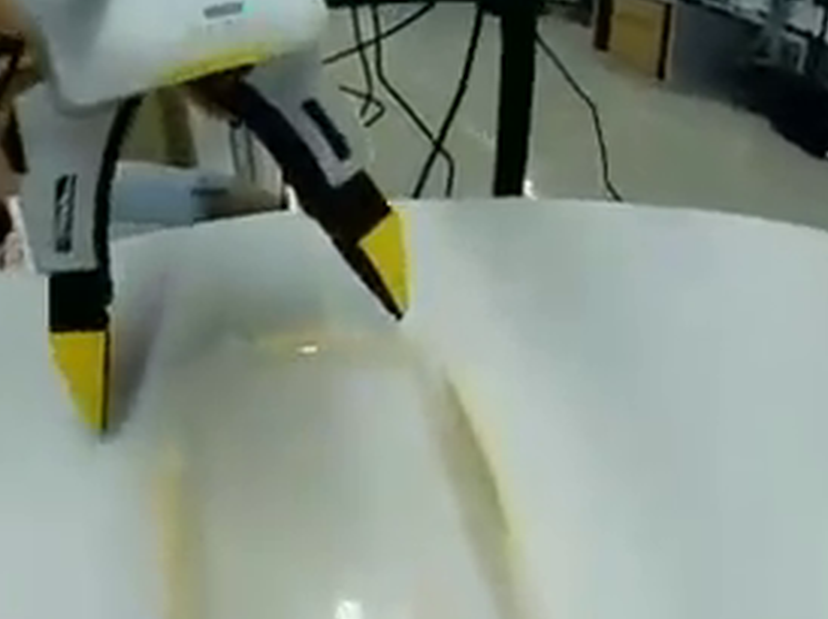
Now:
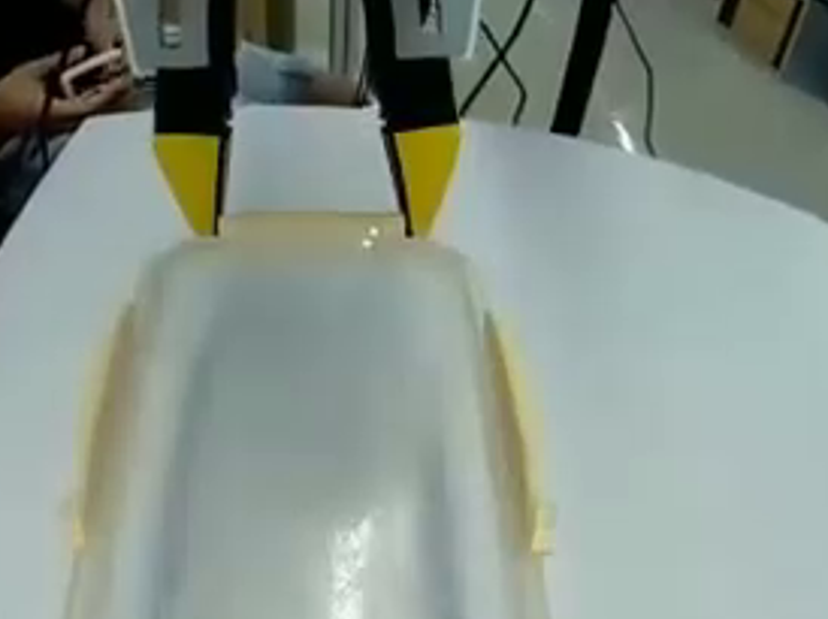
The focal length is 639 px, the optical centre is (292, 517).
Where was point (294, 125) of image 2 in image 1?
[224, 240]
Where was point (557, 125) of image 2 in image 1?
[499, 187]
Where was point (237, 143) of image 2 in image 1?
[158, 280]
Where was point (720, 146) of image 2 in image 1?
[633, 173]
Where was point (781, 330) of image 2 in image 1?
out of view
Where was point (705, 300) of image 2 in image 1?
[756, 363]
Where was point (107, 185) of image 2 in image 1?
[7, 362]
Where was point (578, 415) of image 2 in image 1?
[683, 571]
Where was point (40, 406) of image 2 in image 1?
out of view
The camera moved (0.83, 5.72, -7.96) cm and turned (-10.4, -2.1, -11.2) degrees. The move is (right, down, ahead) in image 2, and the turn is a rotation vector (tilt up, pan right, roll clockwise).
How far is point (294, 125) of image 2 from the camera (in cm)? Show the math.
Same point in image 1: (224, 240)
Lens distortion: too large to triangulate
Depth by eye ≈ 38.4 cm
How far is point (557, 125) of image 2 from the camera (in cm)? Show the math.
Same point in image 1: (499, 187)
Lens distortion: too large to triangulate
Depth by eye ≈ 57.9 cm
